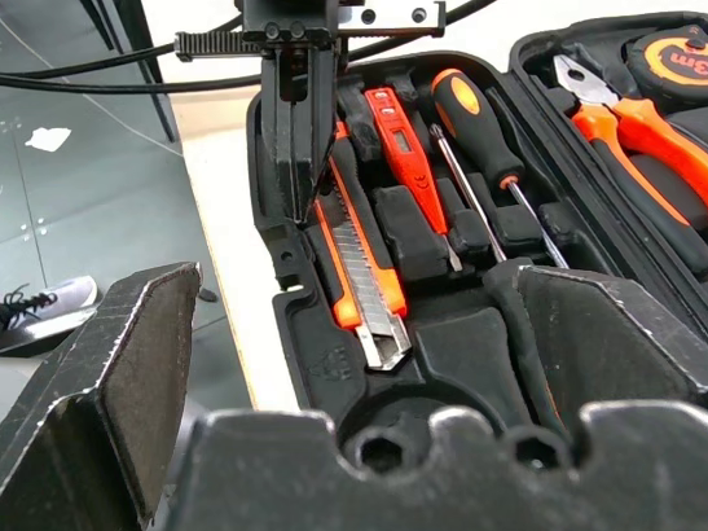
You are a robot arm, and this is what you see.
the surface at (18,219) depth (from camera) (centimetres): 121
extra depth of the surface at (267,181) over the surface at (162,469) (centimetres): 17
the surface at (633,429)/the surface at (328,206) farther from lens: surface at (328,206)
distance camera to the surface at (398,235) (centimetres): 22
